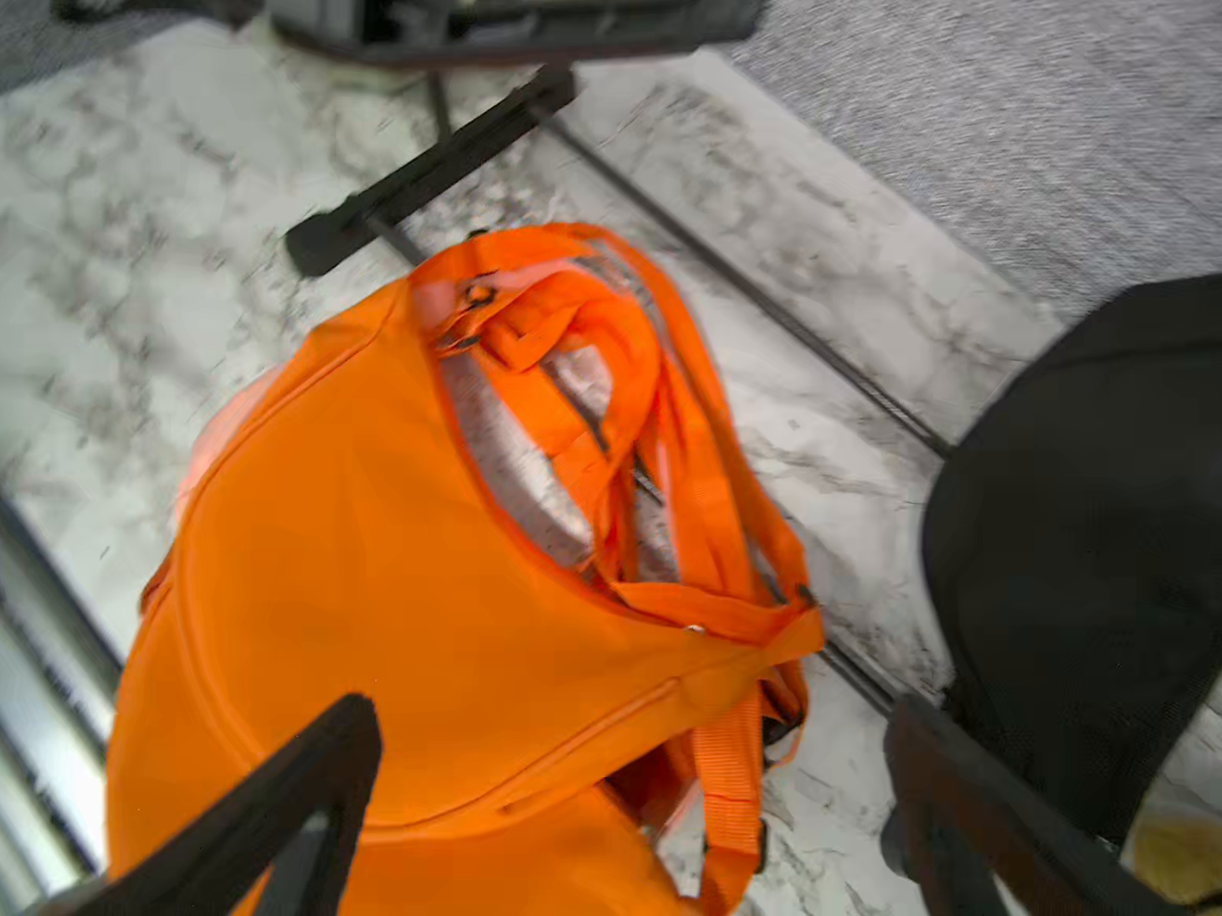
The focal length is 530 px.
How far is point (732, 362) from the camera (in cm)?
46.0
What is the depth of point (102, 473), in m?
0.351
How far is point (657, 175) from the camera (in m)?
0.529
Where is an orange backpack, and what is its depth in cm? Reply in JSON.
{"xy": [263, 618], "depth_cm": 25.5}
